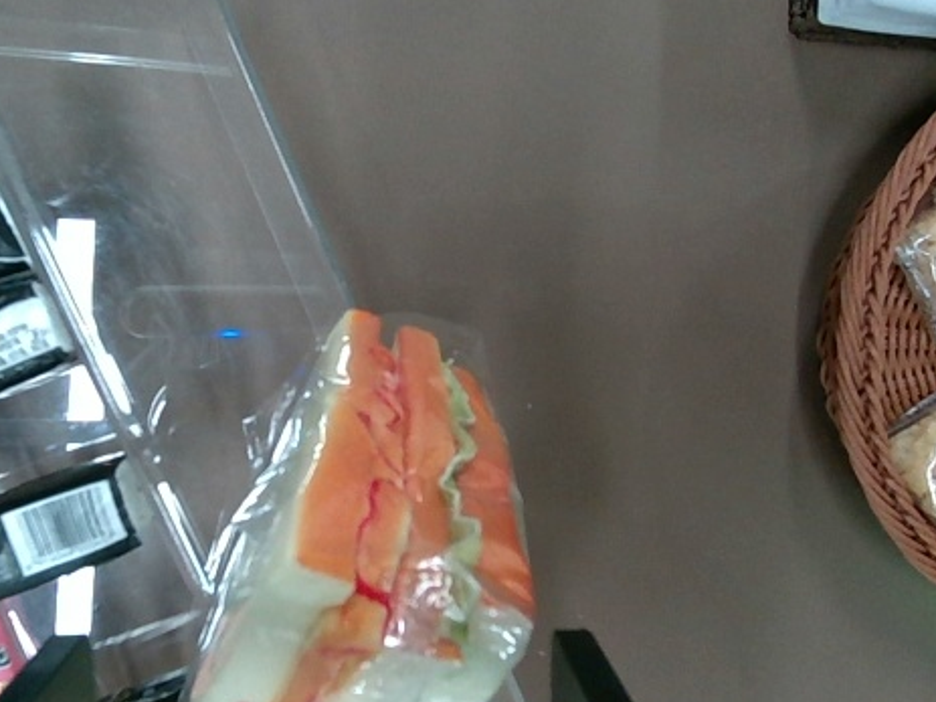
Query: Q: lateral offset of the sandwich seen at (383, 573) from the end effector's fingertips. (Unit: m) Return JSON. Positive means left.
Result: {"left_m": -0.011}
